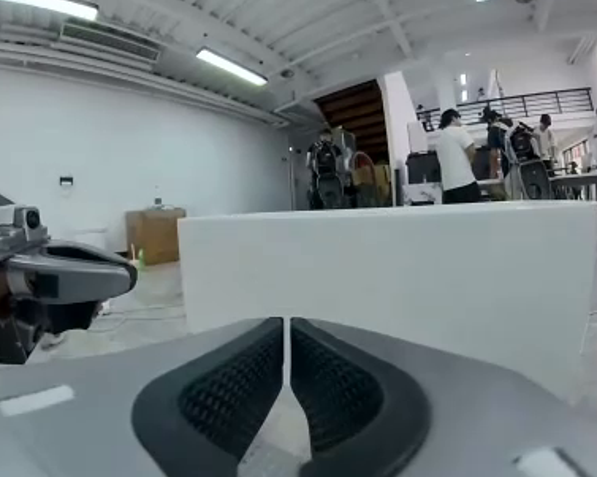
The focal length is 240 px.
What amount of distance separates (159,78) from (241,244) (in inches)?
129.96

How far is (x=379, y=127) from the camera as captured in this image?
422.6 cm

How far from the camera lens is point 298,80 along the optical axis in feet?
11.293

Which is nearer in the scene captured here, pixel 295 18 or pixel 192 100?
pixel 295 18

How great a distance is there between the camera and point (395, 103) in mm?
3491

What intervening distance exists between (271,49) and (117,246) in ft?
11.280

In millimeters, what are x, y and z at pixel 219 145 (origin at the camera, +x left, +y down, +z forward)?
(1416, -1638, 3925)

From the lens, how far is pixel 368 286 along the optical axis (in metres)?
0.534

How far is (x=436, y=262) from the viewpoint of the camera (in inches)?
17.50

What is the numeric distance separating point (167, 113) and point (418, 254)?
4.004 meters

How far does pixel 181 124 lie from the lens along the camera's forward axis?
10.922 ft

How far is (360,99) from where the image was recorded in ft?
12.330

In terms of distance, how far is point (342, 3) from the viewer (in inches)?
73.74

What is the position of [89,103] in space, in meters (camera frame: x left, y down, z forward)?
(2.780, -1.673, 2.215)

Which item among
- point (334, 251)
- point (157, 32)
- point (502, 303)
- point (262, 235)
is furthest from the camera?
point (157, 32)

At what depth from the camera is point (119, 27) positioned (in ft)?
5.167

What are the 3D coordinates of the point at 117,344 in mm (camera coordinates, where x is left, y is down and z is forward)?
(783, 500, 893)

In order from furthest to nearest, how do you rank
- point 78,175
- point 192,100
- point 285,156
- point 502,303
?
point 285,156, point 192,100, point 78,175, point 502,303

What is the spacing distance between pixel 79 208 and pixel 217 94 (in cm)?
272.6

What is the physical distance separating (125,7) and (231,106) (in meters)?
2.330

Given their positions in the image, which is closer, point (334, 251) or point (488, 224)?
point (488, 224)

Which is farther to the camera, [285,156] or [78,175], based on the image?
[285,156]

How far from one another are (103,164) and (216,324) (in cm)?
303.2
